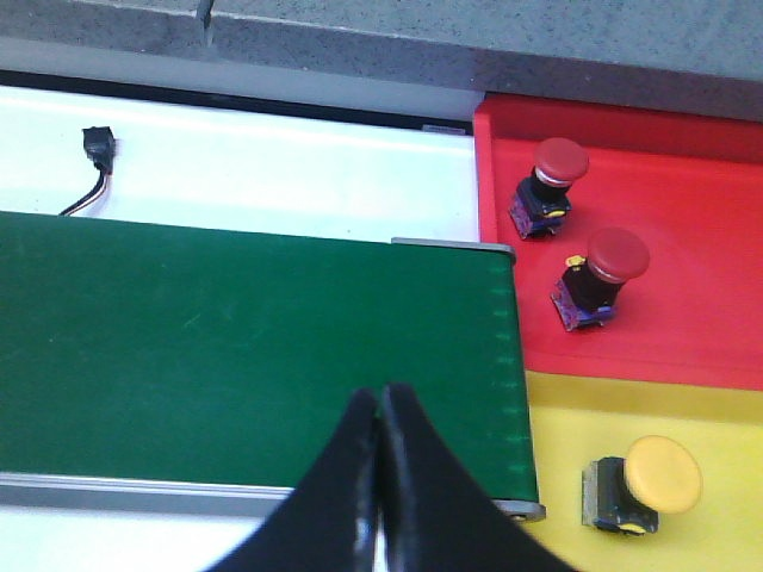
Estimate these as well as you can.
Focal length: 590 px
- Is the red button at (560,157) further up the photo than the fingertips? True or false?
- True.
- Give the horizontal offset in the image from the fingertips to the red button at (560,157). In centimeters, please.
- That's 12.1 centimeters to the right.
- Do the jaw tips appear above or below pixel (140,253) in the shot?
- In the shot, the jaw tips are below pixel (140,253).
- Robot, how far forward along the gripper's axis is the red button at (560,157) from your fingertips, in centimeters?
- That'd be 31.0 centimeters.
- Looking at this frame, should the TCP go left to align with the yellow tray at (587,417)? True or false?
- false
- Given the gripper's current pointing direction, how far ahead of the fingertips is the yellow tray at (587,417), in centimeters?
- That'd be 22.9 centimeters.
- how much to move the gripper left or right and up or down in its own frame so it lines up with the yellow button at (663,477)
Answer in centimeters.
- You'd move 13.7 centimeters to the right and 12.6 centimeters down.
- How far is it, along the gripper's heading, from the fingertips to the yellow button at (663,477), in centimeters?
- The yellow button at (663,477): 14.1 centimeters.
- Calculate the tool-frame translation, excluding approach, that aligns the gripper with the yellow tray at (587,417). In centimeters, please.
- Aligning the claw with the yellow tray at (587,417) in the end effector's frame takes 13.1 centimeters to the right and 15.2 centimeters down.
